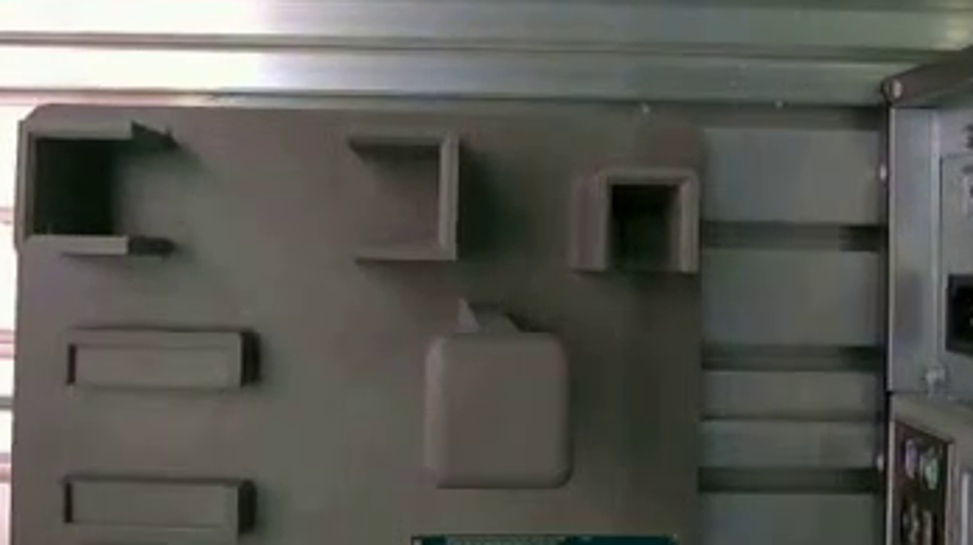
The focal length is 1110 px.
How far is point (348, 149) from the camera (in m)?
0.36
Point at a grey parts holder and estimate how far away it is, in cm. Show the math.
Pixel: (317, 339)
Opposite edges: (14, 427), (694, 435)
Size in the image = sqrt((694 - 14)**2 + (435 - 427)**2) = 680 px
True size ~ 21.7 cm
Distance from the camera = focal length * true size / size in the image = 1110 * 21.7 / 680 = 35.4 cm
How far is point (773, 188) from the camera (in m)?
0.36
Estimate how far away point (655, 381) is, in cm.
35.7
